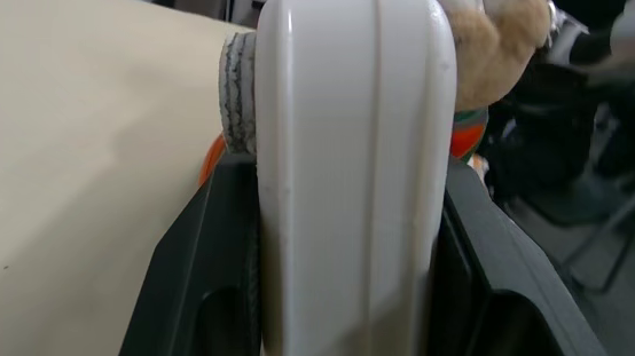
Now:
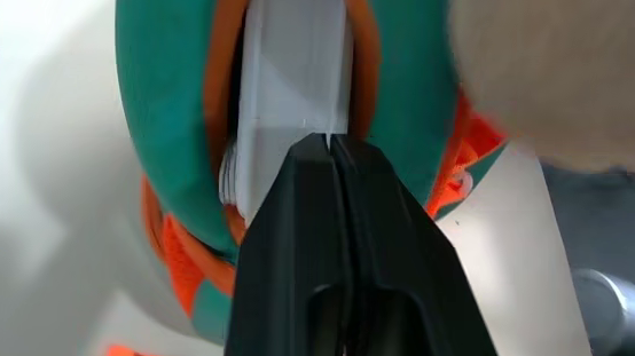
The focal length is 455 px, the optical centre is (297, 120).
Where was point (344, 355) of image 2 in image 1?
on the gripper
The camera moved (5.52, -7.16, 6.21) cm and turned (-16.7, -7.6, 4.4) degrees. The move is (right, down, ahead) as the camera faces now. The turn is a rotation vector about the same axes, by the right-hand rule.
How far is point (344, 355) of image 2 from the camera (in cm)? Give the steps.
Match in image 1: it moves with the camera, so can't triangulate
Estimated depth ≈ 6.6 cm
